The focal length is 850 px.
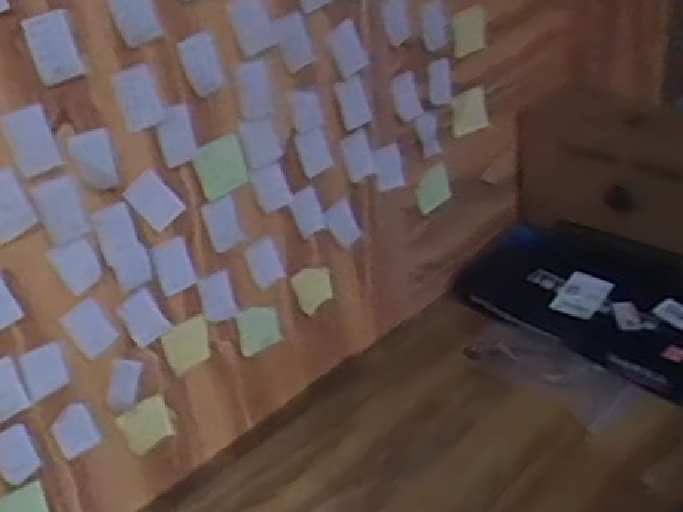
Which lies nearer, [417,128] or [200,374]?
[200,374]

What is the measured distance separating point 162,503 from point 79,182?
54.6 cm

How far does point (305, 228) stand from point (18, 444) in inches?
19.92

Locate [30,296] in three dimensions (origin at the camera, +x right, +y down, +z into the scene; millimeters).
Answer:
(-375, 49, 1033)

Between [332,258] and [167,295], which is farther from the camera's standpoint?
[332,258]

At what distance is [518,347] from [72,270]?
77.4 cm

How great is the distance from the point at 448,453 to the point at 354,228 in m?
0.401

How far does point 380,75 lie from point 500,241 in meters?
0.482

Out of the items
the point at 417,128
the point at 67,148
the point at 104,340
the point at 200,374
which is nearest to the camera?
the point at 67,148

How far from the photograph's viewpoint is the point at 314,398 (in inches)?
56.65

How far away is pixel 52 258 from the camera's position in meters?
1.033

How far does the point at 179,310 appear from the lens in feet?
3.951

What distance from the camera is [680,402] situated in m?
1.340

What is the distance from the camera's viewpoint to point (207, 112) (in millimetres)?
1116

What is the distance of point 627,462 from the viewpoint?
1252 millimetres

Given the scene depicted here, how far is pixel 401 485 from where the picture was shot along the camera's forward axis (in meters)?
1.325

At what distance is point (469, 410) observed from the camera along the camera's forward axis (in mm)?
1429

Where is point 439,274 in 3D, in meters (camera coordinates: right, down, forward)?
(0.184, 0.035, 1.593)

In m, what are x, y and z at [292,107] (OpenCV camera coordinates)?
(-0.070, -0.212, 1.223)

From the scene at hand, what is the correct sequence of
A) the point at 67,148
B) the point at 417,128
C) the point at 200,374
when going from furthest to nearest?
the point at 417,128 > the point at 200,374 > the point at 67,148

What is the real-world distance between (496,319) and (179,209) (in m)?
0.661

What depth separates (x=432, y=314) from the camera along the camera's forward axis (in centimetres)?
153.8
